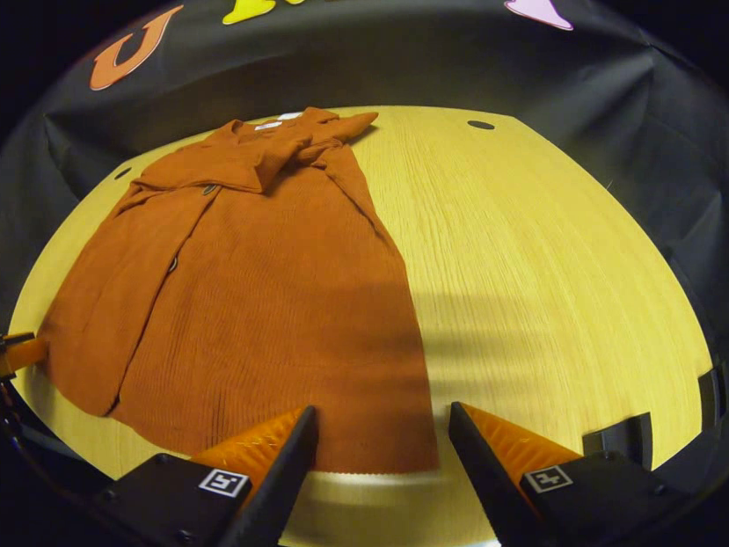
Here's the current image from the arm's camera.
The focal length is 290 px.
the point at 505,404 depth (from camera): 13.1 cm
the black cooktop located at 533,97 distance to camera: can't see any black cooktop
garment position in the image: 240,297
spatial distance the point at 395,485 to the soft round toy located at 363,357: not in this picture
